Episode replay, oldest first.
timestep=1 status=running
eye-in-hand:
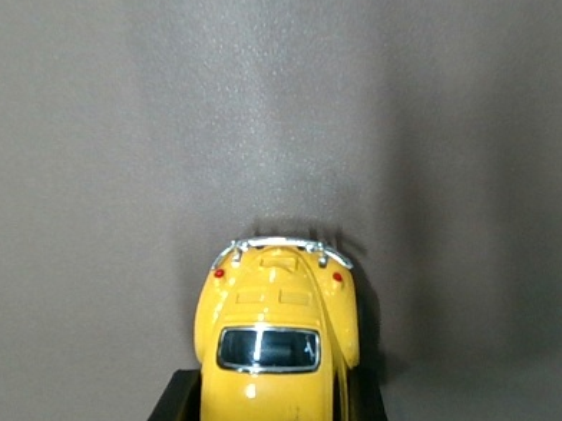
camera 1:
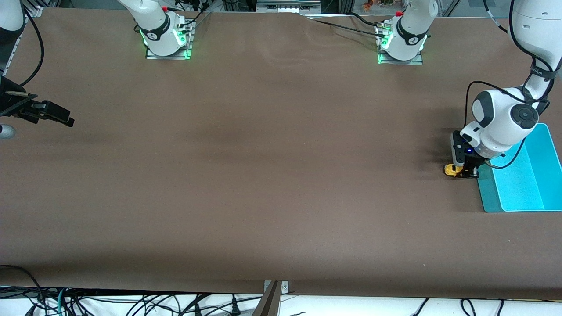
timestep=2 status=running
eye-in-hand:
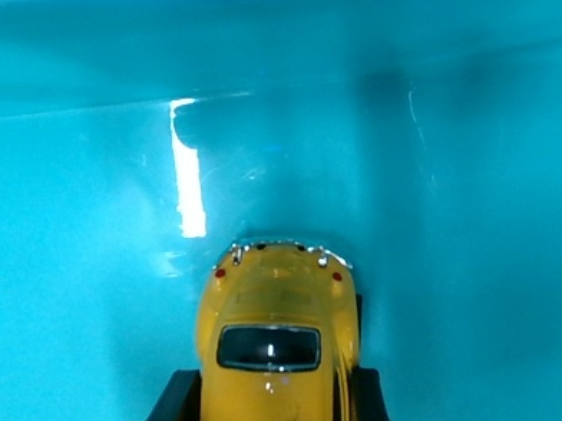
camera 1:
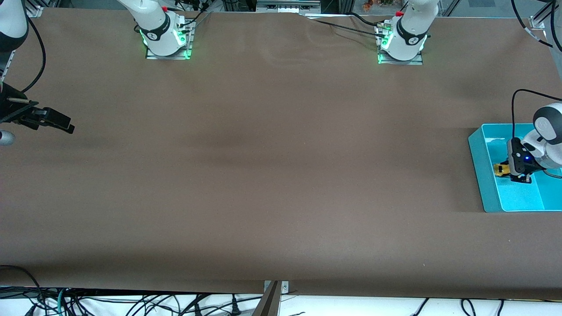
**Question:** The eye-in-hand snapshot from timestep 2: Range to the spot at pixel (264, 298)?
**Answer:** 14.6 cm

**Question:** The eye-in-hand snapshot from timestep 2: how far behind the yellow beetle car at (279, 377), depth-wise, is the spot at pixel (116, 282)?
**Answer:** 3.8 cm

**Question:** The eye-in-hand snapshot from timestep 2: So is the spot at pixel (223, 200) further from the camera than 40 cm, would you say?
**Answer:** no

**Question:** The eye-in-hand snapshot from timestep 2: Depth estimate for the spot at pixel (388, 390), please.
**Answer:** 18.1 cm

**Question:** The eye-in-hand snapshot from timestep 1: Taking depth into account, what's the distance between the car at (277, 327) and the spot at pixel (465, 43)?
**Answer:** 9.0 cm

